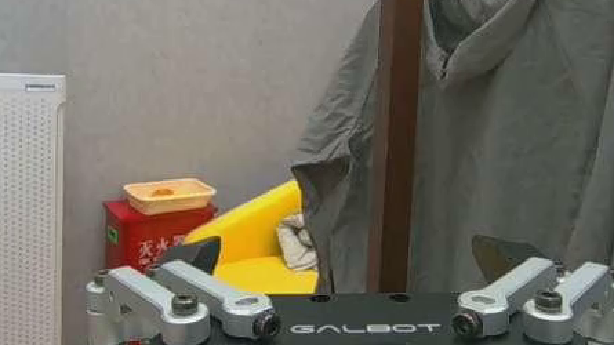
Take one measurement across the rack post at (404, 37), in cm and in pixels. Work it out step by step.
True size ≈ 4.4 cm
Opposite edges: (379, 36), (419, 38)
Apparent size = √((419 - 379)² + (38 - 36)²) = 40 px
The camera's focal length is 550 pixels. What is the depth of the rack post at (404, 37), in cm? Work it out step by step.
Depth = focal length · true size / apparent size = 550 · 4.4 / 40 = 60.5 cm
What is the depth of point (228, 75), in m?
2.18
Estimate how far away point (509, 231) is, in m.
0.56
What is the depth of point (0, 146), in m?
1.36
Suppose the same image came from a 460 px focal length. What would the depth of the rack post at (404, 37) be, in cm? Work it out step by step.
Depth = focal length · true size / apparent size = 460 · 4.4 / 40 = 50.6 cm
